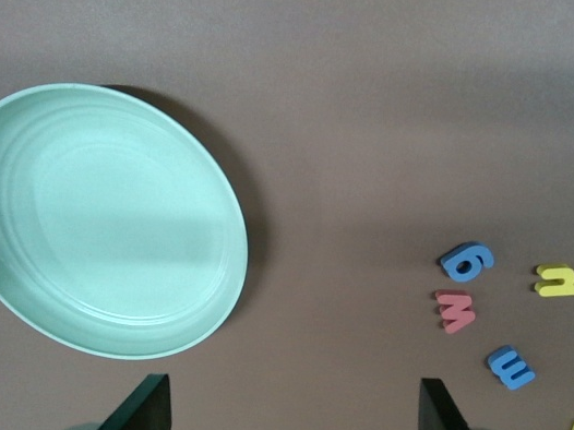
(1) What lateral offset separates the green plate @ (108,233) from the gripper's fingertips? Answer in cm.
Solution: Probably 14.5 centimeters left.
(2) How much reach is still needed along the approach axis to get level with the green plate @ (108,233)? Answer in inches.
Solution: 5.8 inches or so.
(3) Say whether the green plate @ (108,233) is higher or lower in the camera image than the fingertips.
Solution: The green plate @ (108,233) is higher in the camera image.
